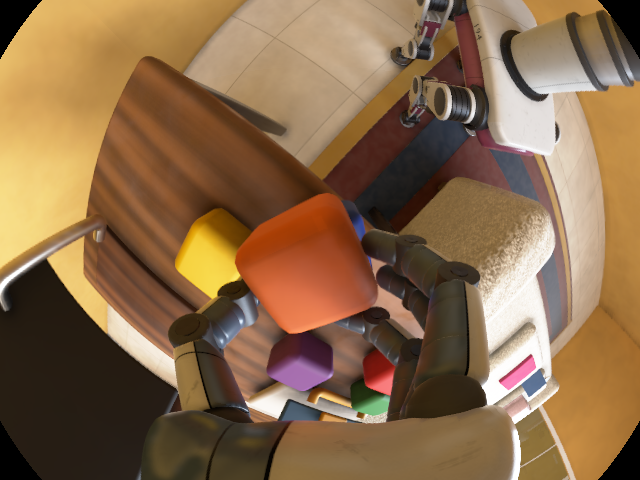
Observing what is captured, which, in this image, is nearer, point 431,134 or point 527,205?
point 527,205

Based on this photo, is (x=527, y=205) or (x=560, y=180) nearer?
(x=527, y=205)

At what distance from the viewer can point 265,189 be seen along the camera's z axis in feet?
0.597

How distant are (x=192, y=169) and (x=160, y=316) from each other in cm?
21.0

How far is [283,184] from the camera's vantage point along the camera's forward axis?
0.180 metres

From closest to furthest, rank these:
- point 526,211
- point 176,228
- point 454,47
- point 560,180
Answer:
1. point 176,228
2. point 526,211
3. point 454,47
4. point 560,180

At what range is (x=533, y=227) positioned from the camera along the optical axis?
31.9 cm

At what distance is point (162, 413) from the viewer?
0.110 meters

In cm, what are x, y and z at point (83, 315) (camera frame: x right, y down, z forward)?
(-21.2, 6.8, 10.8)

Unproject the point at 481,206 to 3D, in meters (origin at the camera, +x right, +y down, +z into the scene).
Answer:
(0.435, -0.090, 0.481)

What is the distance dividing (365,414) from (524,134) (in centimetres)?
66.7

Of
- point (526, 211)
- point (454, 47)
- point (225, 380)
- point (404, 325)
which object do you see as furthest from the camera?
point (454, 47)

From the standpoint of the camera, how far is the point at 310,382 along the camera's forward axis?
0.210 m

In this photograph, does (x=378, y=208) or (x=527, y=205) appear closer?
(x=527, y=205)

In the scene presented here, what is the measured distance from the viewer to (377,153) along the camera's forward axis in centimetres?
86.0

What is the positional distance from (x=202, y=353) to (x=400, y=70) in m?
1.095

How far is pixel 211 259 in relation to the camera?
6.05 inches

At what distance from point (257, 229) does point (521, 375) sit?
57.95 inches

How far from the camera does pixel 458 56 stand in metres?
0.638

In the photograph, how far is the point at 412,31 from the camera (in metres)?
0.630

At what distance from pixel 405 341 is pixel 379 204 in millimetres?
886

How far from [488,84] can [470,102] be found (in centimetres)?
7.2

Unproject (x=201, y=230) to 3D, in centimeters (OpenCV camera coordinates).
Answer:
(-8.7, -0.7, 14.7)
